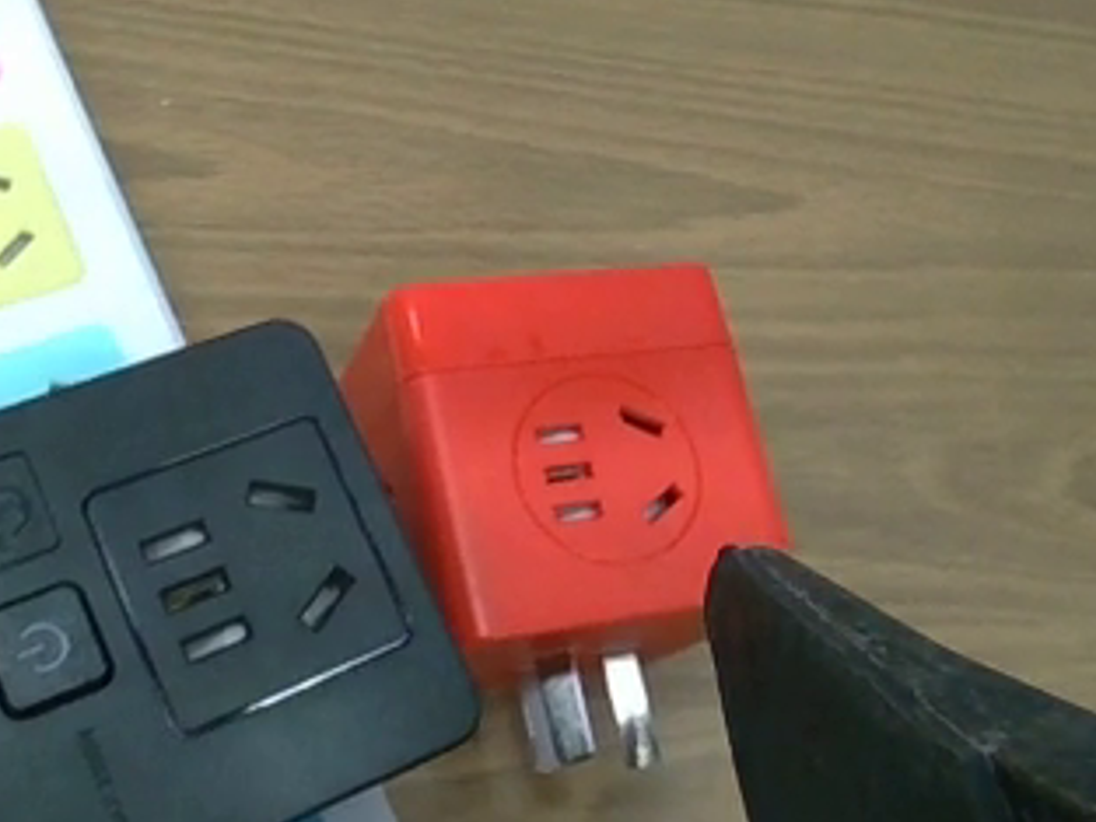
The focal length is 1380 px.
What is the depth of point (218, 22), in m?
0.29
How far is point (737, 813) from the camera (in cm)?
26.0
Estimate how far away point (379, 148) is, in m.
0.29
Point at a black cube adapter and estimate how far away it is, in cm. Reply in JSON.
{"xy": [215, 652], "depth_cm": 15.9}
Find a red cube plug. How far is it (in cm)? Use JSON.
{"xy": [558, 424], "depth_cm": 21.3}
